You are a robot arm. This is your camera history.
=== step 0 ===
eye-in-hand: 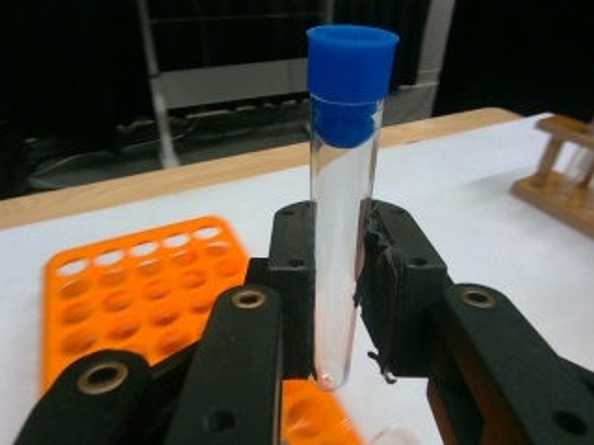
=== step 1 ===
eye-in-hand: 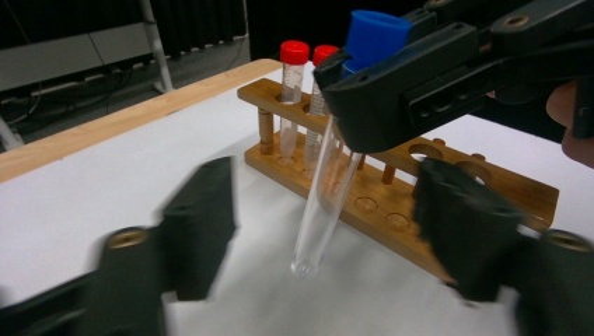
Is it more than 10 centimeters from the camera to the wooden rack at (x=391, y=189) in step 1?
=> Yes
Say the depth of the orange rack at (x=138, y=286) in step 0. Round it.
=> The distance from the camera to the orange rack at (x=138, y=286) in step 0 is 25 centimeters.
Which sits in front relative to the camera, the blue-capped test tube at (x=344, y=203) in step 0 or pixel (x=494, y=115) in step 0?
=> Measured from the camera, the closer of the blue-capped test tube at (x=344, y=203) in step 0 and pixel (x=494, y=115) in step 0 is the blue-capped test tube at (x=344, y=203) in step 0.
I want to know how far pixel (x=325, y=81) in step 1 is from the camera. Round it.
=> Seen from the camera, pixel (x=325, y=81) in step 1 lies at a depth of 10 centimeters.
